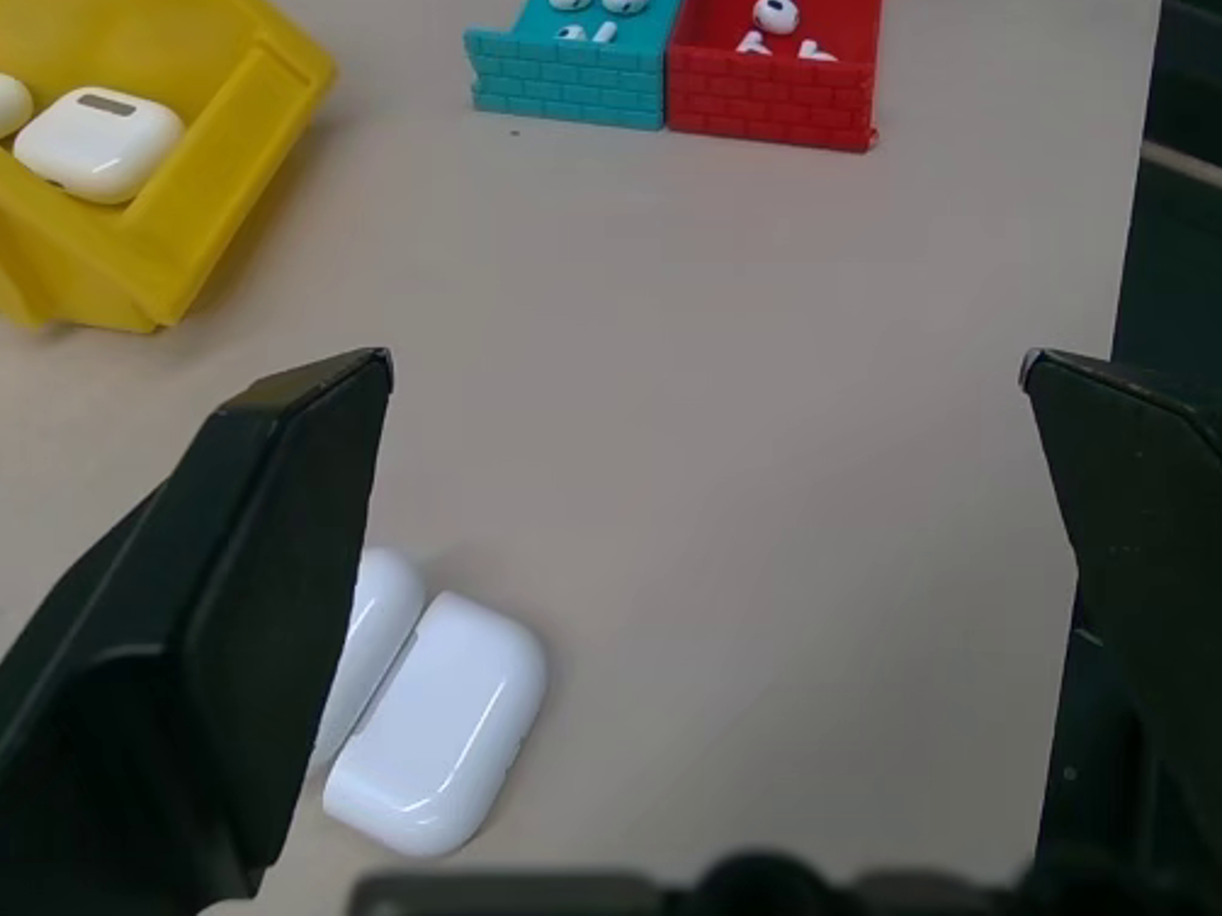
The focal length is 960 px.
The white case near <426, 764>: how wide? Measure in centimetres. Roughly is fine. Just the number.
3
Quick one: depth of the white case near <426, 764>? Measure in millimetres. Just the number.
192
